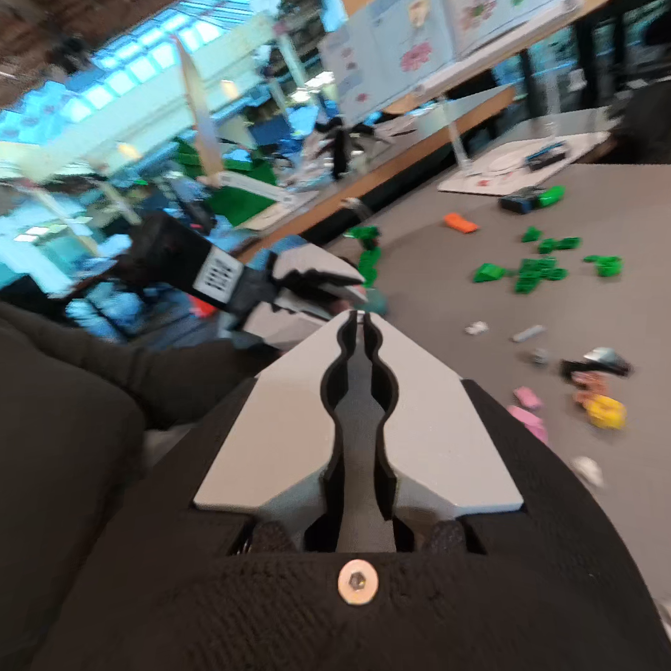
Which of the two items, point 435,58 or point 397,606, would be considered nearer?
point 397,606

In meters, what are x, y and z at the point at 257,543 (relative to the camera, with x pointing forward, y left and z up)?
(0.059, 0.013, -0.035)

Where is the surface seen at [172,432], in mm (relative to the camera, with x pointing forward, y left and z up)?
(419, 189, -115)

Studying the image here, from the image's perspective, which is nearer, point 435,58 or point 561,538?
point 561,538

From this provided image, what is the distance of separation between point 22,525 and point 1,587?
0.033 meters

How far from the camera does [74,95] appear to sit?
5374 mm

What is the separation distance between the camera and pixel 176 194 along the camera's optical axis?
1626 millimetres

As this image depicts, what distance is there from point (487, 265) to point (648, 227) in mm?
137

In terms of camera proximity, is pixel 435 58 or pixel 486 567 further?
pixel 435 58

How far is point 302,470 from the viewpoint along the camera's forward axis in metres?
0.071

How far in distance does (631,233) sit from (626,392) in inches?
7.31

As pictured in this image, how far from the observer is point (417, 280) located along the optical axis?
1.394 feet

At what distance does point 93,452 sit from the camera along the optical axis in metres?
0.300

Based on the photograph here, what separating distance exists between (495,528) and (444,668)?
2.4cm

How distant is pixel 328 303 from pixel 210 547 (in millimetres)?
212

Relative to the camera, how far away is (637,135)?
1.468 ft

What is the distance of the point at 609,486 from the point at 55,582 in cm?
33.9

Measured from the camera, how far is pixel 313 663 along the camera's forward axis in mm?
42

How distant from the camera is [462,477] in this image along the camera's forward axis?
0.066 metres

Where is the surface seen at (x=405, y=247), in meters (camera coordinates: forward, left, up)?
(0.517, -0.111, 0.134)

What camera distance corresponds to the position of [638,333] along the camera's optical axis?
216 millimetres
